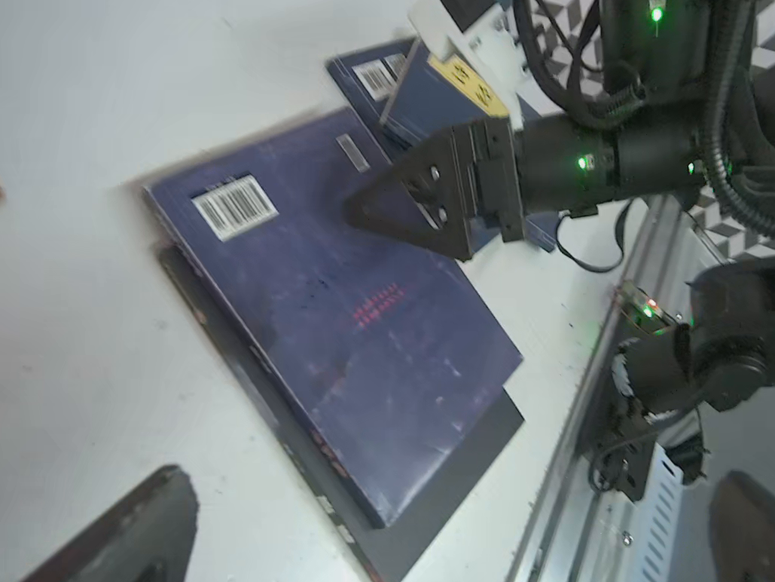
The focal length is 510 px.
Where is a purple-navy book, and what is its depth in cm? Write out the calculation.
Pixel: (364, 339)
Endpoints: (245, 147), (454, 449)
Apparent span = √((454 − 245)² + (449 − 147)²) = 367 px
True span ≈ 21.7 cm
Distance = focal length × true span / apparent span = 510 × 21.7 / 367 = 30.2 cm
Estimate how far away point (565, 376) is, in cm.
43.1
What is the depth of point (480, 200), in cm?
28.8
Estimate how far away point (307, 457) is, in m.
0.278
